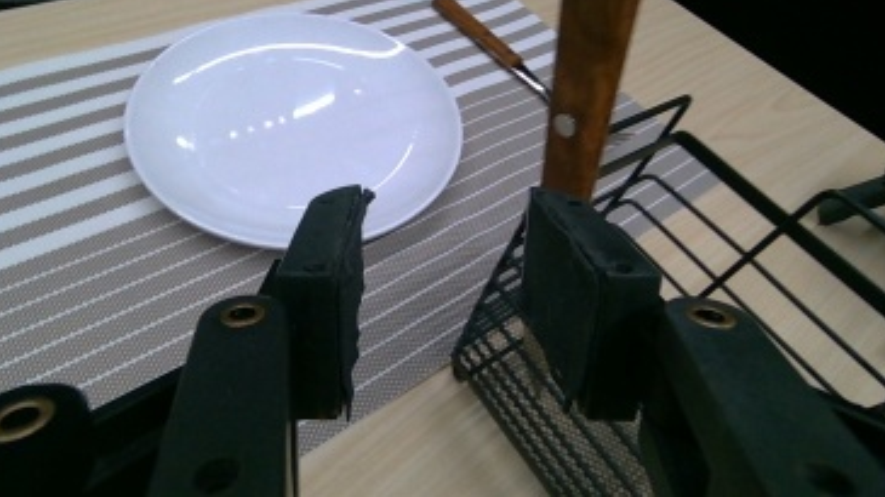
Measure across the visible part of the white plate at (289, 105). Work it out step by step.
Physical span ≈ 19.6 cm
Edge pixels: (124, 132), (459, 132)
Span in the image = 459 - 124 = 335 px
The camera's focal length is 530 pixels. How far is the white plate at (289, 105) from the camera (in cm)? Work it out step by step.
Distance = focal length × physical span / span in the image = 530 × 19.6 / 335 = 31.0 cm
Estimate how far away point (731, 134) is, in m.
0.398
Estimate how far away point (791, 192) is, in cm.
36.8
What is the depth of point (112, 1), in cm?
39.0
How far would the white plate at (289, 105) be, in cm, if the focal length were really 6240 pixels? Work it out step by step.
Distance = focal length × physical span / span in the image = 6240 × 19.6 / 335 = 365.1 cm
